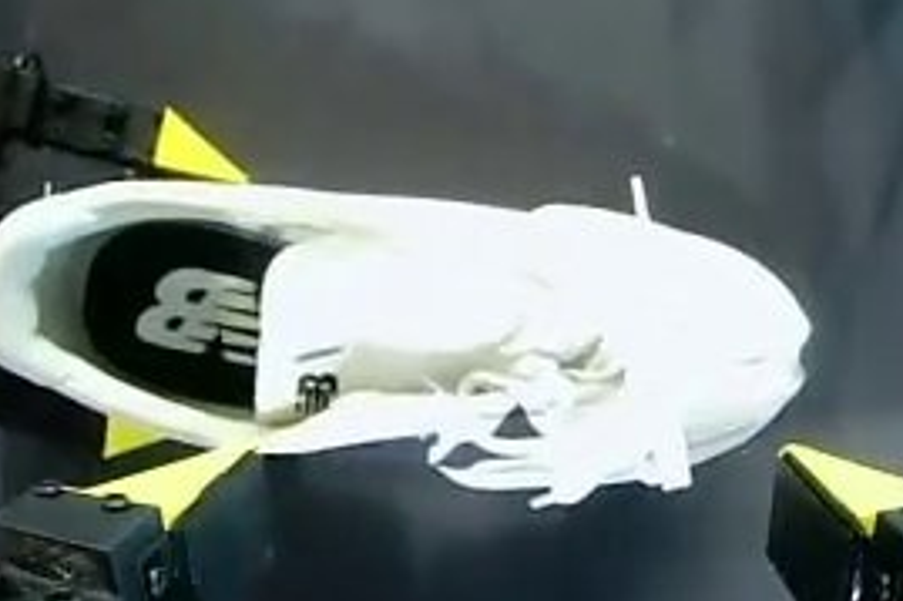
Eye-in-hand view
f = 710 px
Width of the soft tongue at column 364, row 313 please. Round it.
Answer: 4 centimeters
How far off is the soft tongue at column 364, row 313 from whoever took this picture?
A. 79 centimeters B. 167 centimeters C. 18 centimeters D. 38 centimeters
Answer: C. 18 centimeters
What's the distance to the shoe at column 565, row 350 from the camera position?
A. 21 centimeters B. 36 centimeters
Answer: A. 21 centimeters
